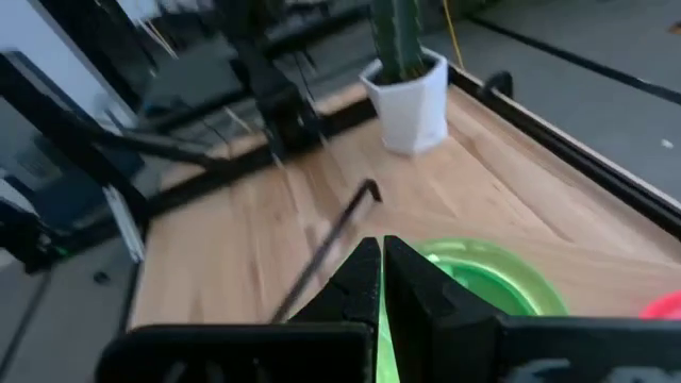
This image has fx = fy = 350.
- If I'm looking through this camera, how far away is the green plate at (484,279) in centimetres?
- ~27.4 cm
- Point (660,232) is how far from the camera in centimetres?
- ~40.0 cm
- Hey, which is nearer the camera, point (203,182) or point (455,132)?
- point (455,132)
- For this image, determine the depth of point (654,251). Give it in centimetres.
- ~38.7 cm
- Are the camera and point (210,367) separated by more than 5 cm? Yes or no?
- no
